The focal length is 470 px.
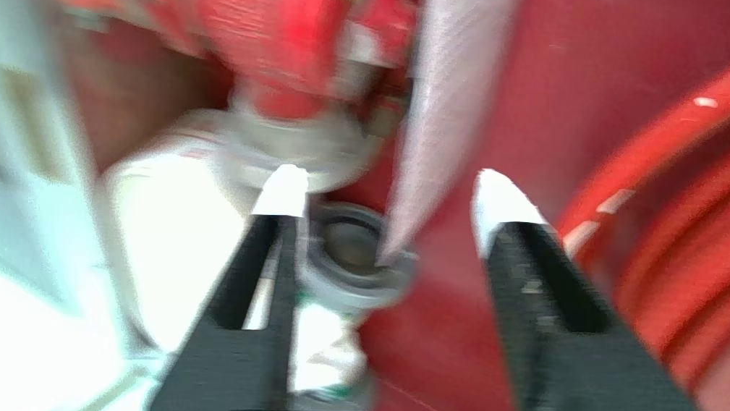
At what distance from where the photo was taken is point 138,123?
1.323 feet

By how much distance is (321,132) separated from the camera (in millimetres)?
294

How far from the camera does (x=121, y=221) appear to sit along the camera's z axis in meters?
0.39

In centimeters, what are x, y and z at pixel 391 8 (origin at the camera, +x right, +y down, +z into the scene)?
(1.3, -10.0, 24.1)

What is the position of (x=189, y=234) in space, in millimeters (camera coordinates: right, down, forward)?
(-138, 23, 371)

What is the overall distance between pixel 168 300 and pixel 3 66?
240 mm

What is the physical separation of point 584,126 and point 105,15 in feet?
1.04

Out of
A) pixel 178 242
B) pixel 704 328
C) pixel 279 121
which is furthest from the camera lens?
pixel 178 242

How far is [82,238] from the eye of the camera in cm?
39.4

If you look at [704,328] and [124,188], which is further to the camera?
[124,188]

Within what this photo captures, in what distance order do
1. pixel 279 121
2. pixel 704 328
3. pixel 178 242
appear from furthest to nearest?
pixel 178 242
pixel 279 121
pixel 704 328

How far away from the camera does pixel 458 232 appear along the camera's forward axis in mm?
403

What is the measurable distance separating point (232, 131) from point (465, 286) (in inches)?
9.87

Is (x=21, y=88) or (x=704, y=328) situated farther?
(x=21, y=88)

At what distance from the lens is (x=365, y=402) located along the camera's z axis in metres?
0.55

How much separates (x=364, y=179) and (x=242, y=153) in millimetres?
135

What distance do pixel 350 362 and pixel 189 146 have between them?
0.28 metres

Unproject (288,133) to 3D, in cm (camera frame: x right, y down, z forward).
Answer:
(-4.7, -4.4, 28.8)

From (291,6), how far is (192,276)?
10.53 inches

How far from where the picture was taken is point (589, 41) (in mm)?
277

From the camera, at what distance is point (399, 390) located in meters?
0.59

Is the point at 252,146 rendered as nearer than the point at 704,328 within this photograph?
No

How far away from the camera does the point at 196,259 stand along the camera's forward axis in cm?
39.1
